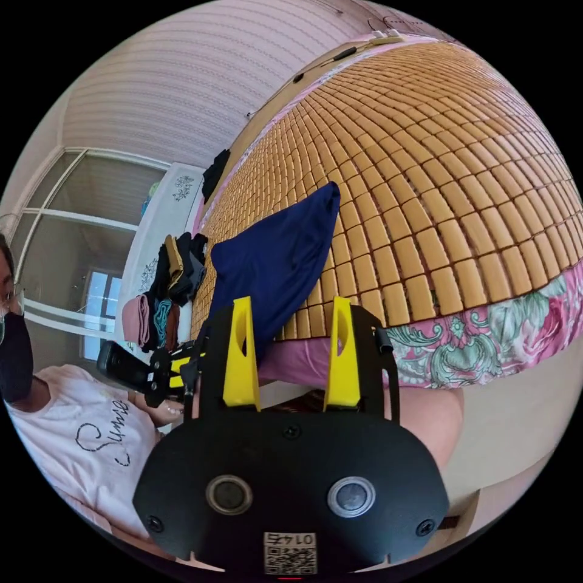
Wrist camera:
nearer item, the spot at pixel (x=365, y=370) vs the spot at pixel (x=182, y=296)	the spot at pixel (x=365, y=370)
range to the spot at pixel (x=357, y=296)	7.3 in
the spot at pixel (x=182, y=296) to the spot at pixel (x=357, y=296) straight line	35.8 in
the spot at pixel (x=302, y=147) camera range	13.1 in
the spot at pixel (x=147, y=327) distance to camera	27.1 in
